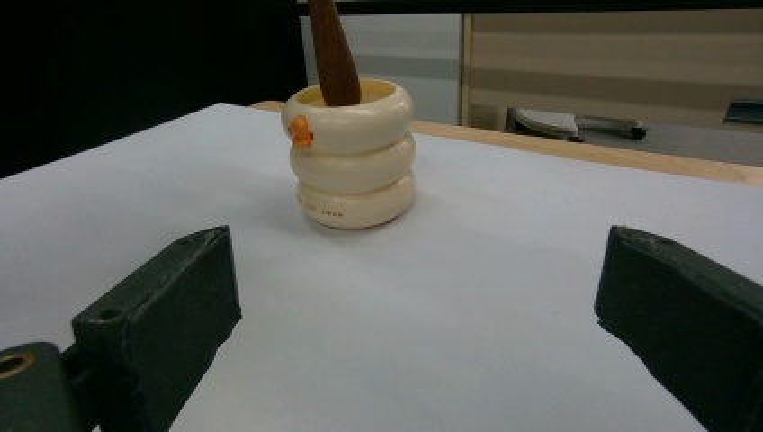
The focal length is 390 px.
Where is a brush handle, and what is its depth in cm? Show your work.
Location: (333, 49)
Endpoints: (316, 55), (348, 50)
Apparent size = √((348 − 316)² + (55 − 50)²) = 32 px
Actual size ≈ 2.4 cm
Depth = focal length × actual size / apparent size = 390 × 2.4 / 32 = 29.2 cm
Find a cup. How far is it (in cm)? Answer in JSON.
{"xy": [353, 153], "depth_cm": 28.3}
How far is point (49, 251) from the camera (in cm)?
32.2
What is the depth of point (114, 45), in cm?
92.3
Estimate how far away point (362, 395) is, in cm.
19.5
